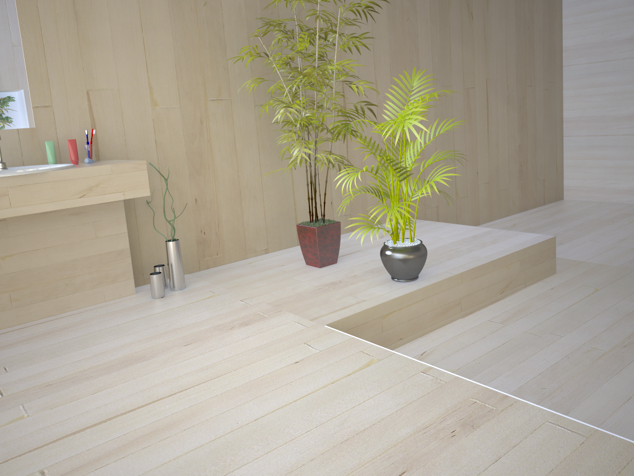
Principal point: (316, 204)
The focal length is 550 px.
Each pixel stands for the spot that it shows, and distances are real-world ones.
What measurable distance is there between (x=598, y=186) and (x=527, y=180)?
0.92 meters

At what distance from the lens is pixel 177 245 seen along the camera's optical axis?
3.13 m

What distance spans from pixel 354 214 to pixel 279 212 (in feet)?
2.41

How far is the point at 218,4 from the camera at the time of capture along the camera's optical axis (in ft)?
11.5

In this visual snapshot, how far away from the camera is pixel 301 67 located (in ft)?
11.1

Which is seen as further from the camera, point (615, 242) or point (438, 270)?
point (615, 242)

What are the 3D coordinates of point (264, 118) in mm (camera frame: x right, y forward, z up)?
(-361, 3784, 596)

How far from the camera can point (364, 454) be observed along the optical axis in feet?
4.92

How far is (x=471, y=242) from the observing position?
375 cm

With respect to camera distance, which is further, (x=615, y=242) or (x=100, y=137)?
(x=615, y=242)

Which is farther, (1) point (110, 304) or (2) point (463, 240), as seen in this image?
(2) point (463, 240)

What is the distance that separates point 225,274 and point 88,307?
81 centimetres

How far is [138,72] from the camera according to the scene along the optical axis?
10.5 ft

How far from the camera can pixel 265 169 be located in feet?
12.5

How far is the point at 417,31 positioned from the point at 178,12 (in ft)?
7.26

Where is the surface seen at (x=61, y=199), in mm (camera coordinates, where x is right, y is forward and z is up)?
(-1161, 2491, 26)

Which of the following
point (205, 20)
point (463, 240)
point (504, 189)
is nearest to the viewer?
point (205, 20)

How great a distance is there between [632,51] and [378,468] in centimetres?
578

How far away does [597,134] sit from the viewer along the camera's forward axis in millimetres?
6134

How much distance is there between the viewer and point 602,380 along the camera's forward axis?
2306 millimetres

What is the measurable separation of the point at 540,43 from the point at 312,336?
4.96 m

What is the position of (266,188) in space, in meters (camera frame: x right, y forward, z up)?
(-0.35, 3.84, 0.11)

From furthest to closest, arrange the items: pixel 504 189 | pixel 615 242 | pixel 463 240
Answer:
pixel 504 189, pixel 615 242, pixel 463 240
